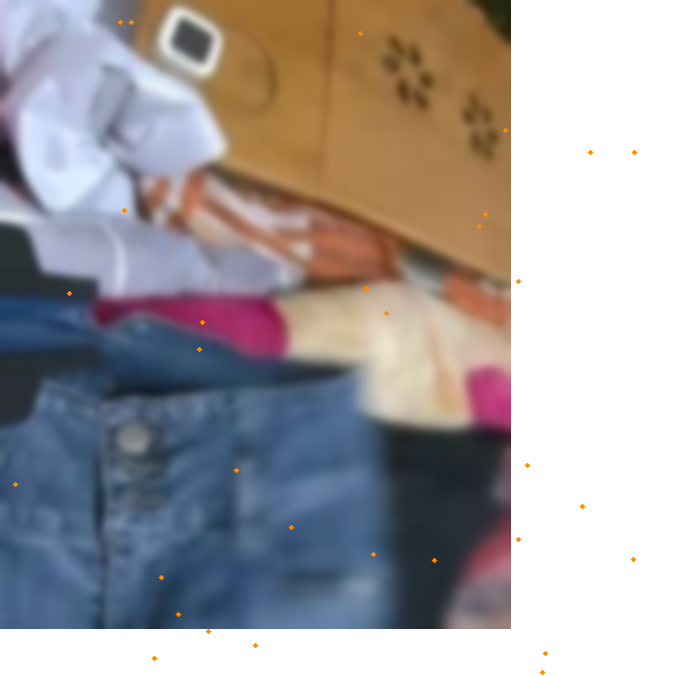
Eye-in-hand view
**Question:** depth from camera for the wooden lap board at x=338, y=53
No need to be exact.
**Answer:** It's 434 millimetres away.

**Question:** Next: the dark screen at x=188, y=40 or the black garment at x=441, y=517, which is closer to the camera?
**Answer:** The dark screen, by the look of it.

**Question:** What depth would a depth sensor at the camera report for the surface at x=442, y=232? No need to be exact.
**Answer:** 520 millimetres, roughly.

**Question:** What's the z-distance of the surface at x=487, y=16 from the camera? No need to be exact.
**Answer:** Approximately 1213 millimetres.

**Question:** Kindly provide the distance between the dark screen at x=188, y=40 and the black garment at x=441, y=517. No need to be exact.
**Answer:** The distance is about 418 millimetres.

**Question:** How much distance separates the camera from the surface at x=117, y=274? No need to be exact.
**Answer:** Somewhere near 301 millimetres.

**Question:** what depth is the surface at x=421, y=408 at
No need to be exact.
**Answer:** The camera is 454 millimetres from the surface at x=421, y=408.

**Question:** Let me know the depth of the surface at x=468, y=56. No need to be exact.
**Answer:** It's about 572 millimetres away.

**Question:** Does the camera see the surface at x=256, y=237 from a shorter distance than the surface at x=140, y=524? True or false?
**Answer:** false

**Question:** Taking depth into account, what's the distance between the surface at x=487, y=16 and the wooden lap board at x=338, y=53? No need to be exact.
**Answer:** My estimate is 1082 millimetres.

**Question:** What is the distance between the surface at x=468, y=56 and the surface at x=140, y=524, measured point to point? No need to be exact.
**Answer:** My estimate is 592 millimetres.

